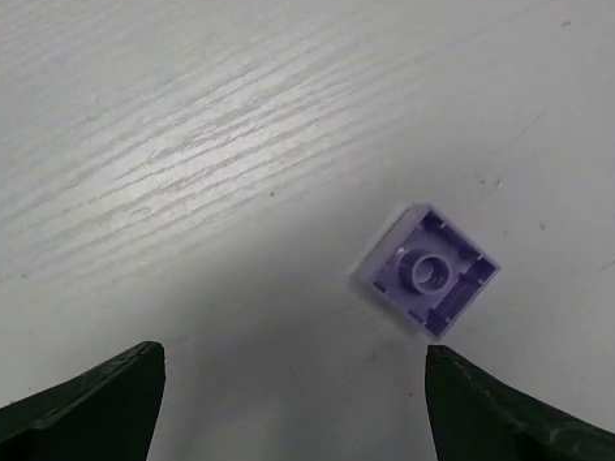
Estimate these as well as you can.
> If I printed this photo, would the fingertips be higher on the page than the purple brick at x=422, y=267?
No.
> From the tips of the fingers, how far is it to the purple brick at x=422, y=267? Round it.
5 cm.
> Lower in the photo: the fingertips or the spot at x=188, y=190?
The fingertips.
